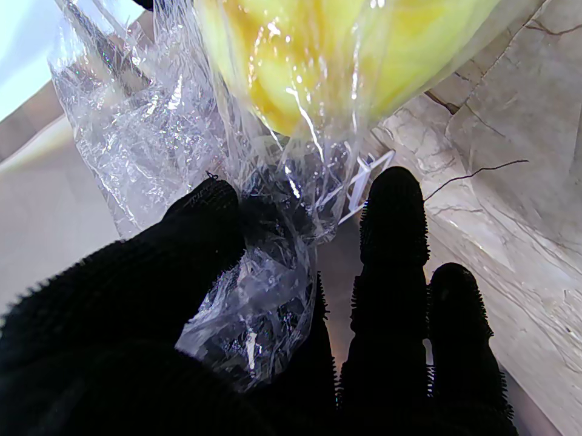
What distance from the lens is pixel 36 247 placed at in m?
0.750

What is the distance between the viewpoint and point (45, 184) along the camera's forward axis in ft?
2.767

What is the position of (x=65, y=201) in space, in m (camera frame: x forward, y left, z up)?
(0.790, 0.520, 0.038)

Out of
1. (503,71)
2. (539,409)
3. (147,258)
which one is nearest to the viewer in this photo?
(147,258)

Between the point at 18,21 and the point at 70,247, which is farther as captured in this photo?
the point at 18,21

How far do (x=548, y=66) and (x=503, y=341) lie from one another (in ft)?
1.132

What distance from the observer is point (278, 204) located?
0.108 meters

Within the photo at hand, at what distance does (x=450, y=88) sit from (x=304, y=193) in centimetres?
11.9

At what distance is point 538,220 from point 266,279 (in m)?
0.155

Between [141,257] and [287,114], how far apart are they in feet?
0.198

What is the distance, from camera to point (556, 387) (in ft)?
0.989

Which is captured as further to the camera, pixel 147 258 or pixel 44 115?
pixel 44 115

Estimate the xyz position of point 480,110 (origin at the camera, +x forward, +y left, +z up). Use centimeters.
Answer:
(16.2, -9.4, 5.3)

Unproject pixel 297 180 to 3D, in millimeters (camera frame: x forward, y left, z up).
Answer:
(108, -2, 12)

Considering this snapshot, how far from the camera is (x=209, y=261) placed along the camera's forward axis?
8.4 cm

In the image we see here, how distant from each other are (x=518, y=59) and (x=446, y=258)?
273 mm

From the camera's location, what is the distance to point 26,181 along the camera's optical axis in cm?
87.1

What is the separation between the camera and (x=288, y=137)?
106 mm

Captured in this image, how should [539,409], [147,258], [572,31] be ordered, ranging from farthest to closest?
[539,409]
[572,31]
[147,258]

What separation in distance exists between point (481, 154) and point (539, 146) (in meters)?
0.041

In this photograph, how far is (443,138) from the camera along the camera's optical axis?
20.4cm

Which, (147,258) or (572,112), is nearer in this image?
(147,258)

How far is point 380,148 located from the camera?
309 millimetres
